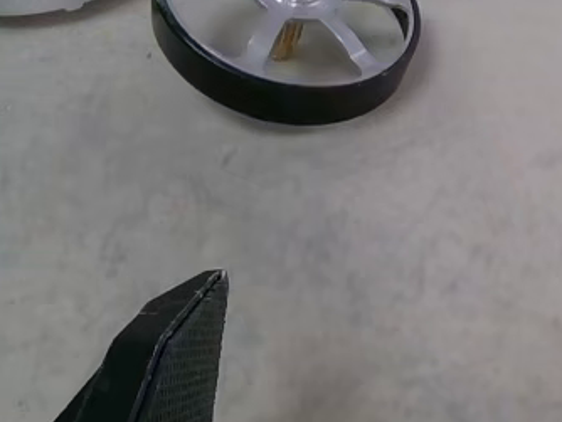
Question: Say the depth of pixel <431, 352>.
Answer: 150 mm.

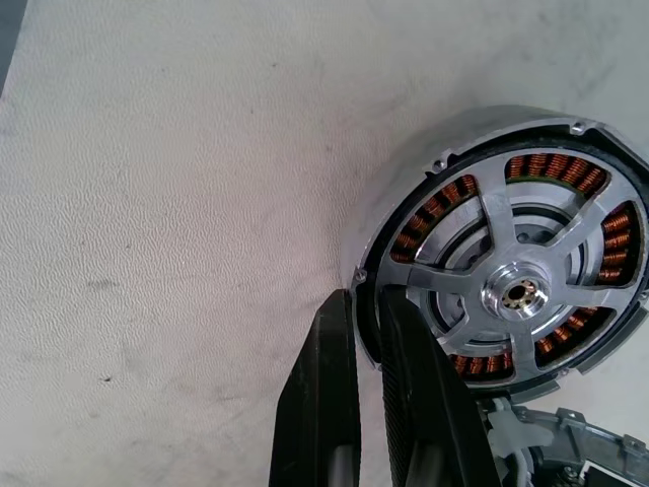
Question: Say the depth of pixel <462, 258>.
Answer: 104 mm.

